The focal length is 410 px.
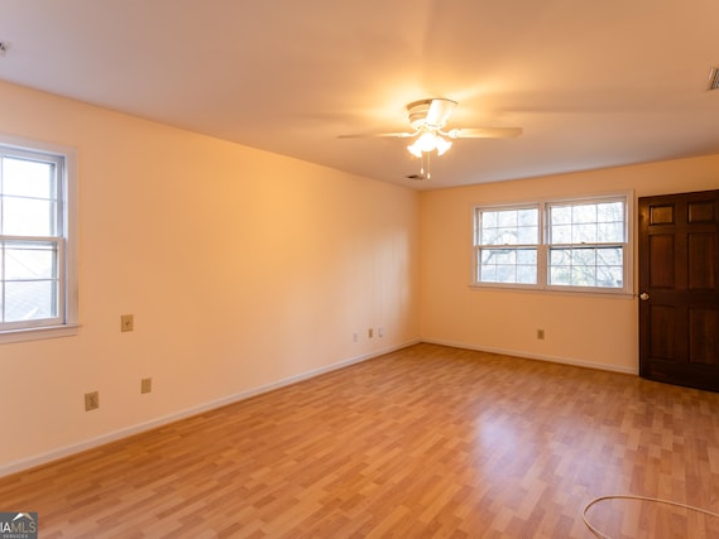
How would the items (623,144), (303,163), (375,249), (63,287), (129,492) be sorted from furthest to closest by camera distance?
(375,249)
(303,163)
(623,144)
(63,287)
(129,492)

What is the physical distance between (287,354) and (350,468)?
6.27 ft

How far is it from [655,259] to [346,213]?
11.5 feet

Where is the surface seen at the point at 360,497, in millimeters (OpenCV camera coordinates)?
(8, 1290, 2299)

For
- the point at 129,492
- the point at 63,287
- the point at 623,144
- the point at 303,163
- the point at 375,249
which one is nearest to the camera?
the point at 129,492

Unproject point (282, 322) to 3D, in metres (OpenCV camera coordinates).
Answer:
(-0.81, 0.56, 4.30)

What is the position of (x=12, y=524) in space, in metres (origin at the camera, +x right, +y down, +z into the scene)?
(-1.77, 1.30, 2.08)

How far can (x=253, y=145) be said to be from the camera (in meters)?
3.90

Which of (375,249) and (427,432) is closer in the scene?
(427,432)

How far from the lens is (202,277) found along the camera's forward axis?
11.8ft

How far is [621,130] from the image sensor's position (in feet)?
11.1

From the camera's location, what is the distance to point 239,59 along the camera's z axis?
2239mm

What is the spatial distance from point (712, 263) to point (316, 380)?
4240mm

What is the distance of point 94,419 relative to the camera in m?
2.92

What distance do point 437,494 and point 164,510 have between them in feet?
4.90

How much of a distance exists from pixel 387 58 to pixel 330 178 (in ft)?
8.92

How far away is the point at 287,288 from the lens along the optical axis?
172 inches

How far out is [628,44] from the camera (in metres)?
2.04

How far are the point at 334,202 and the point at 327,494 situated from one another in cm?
333

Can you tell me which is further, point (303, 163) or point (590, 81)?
point (303, 163)

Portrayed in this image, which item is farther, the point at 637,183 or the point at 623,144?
the point at 637,183

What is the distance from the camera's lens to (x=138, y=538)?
1.96 meters

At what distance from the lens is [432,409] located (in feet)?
12.0
